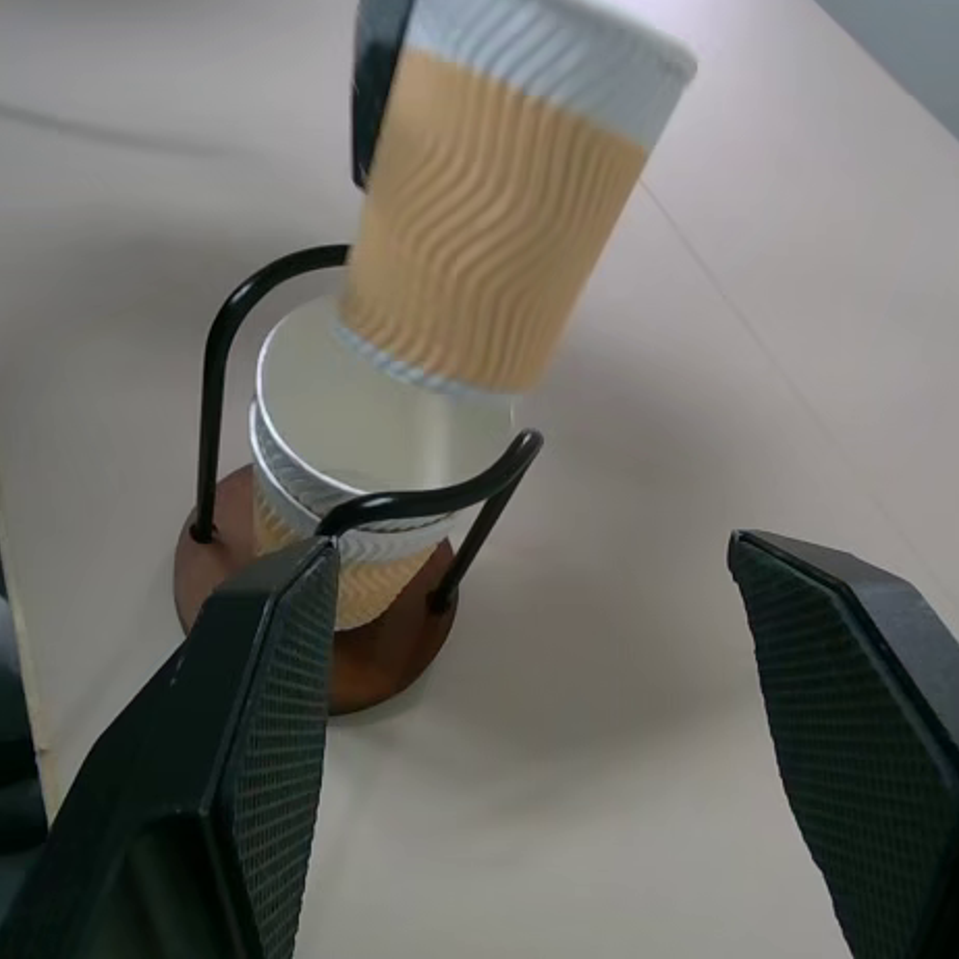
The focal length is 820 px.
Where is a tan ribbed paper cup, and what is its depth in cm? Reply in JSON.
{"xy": [532, 98], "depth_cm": 15.2}
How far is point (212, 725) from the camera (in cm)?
6.6
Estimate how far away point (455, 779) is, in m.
0.292
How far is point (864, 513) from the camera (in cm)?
43.9
